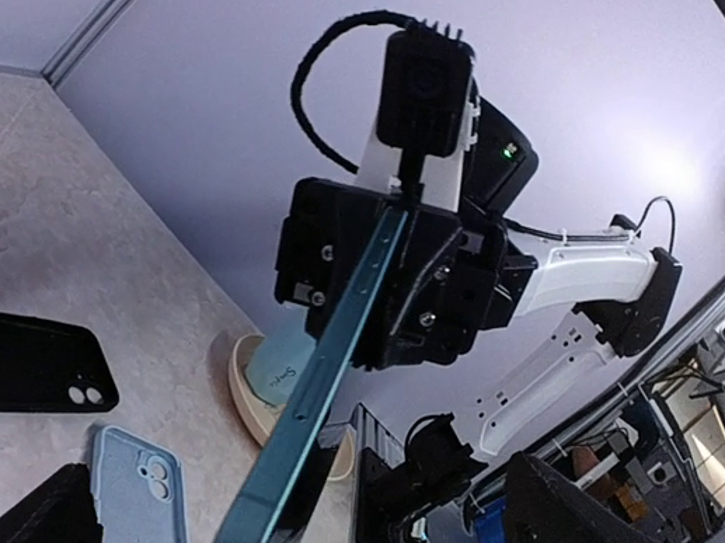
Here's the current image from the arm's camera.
### How far in front of the end effector tip, along its axis, is the pale grey phone case at pixel (x=138, y=477) in centimeters? Reply in plain English.
Something like 15.4 cm.

### How far would my fingertips travel in a straight line to get to the slim dark blue-grey phone at pixel (x=261, y=531) in centimeters? Reply in plain English.
About 2.9 cm straight-line.

### Measure the sideways offset of the pale grey phone case at pixel (x=138, y=477) from the jaws. [centimeters] Reply in plain English.
11.3 cm left, approximately.

